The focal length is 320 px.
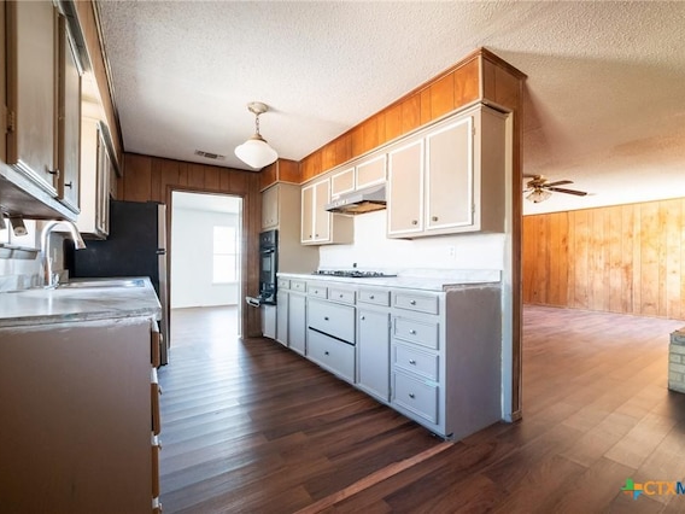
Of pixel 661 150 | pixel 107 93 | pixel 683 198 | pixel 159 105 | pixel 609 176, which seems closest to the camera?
pixel 107 93

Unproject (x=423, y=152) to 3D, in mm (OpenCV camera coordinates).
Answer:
(662, -849, 2607)

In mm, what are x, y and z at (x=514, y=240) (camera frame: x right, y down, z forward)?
(1227, -117, 2297)

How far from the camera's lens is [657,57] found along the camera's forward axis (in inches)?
85.2

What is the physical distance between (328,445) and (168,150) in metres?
3.96

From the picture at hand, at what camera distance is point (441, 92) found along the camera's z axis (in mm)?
2408

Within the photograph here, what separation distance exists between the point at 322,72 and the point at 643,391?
12.4ft

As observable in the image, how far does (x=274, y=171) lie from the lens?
4598mm

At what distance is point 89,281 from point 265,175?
2.84 meters

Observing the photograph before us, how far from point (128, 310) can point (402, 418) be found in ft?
6.47

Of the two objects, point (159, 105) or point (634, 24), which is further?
point (159, 105)

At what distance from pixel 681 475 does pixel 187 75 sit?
3996 mm

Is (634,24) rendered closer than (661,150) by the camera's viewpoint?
Yes

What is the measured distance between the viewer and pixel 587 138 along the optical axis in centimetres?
354

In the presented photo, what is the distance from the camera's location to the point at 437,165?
8.19 feet

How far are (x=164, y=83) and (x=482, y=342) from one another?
314 centimetres

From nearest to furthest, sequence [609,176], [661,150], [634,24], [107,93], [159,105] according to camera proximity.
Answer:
1. [634,24]
2. [107,93]
3. [159,105]
4. [661,150]
5. [609,176]

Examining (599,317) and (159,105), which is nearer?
(159,105)

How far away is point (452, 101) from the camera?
2319 millimetres

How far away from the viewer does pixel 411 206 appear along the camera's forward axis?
2733mm

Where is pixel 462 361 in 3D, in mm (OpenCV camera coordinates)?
(781, 678, 2091)

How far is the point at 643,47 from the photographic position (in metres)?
2.07

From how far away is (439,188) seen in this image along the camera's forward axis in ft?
8.15
